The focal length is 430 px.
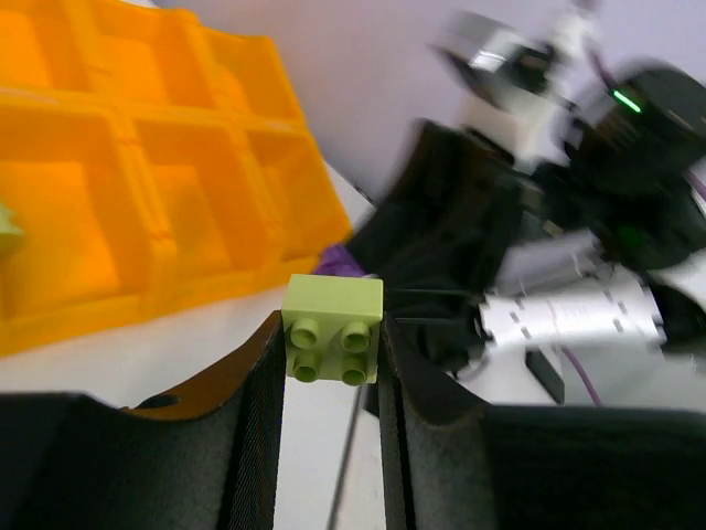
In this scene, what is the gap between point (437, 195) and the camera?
26.3 cm

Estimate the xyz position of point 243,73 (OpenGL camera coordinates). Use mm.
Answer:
(-146, 262, -578)

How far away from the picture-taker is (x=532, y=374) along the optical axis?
91.6 centimetres

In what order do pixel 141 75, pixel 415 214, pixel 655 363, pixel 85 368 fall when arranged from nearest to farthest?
pixel 415 214
pixel 85 368
pixel 141 75
pixel 655 363

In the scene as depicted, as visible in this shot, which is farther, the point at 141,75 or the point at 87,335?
the point at 141,75

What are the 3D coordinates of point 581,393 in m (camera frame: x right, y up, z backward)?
(0.563, -0.307, -1.046)

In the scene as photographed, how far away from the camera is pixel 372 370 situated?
0.143 metres

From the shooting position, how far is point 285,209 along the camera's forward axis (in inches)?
22.47

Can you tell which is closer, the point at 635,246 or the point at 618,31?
the point at 635,246

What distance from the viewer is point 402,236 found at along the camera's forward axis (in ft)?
0.889

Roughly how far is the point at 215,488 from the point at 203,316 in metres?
0.399

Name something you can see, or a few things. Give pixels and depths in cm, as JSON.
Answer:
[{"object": "pale green brick", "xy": [333, 329], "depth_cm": 13.4}]

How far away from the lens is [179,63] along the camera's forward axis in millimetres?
479

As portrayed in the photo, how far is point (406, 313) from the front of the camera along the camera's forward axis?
25.8 cm

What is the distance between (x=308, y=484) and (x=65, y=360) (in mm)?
261

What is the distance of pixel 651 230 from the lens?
0.277 m

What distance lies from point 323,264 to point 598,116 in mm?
177

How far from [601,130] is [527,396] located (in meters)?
0.741
